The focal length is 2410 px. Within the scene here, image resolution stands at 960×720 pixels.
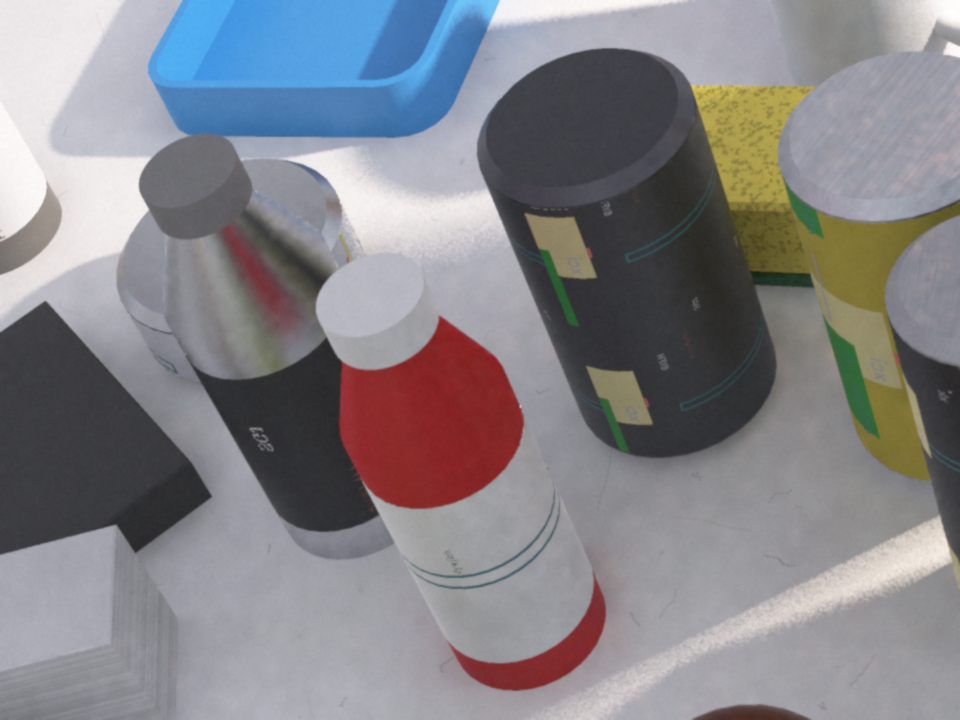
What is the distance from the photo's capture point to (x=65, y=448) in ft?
2.703

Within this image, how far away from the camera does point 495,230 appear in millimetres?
863

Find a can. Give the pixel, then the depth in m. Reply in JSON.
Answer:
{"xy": [630, 249], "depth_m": 0.696}

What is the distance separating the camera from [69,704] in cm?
73.7

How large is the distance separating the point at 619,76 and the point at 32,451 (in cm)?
25.5

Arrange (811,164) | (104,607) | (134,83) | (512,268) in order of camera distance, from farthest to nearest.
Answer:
(134,83) → (512,268) → (104,607) → (811,164)

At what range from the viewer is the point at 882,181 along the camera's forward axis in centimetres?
64.7

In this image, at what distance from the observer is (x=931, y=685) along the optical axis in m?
0.683

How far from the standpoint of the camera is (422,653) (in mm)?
745

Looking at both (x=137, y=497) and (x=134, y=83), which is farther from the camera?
(x=134, y=83)

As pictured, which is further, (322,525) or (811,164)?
(322,525)

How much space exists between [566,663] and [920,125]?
0.191 m

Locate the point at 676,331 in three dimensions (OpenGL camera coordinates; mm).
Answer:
(59, 9, -723)

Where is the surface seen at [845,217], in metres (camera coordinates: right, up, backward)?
(0.098, 0.038, -0.648)

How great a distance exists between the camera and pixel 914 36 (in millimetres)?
826

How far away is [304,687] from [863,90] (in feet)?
0.825

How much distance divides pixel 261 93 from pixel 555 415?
203 mm

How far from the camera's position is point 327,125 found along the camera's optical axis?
92.0cm
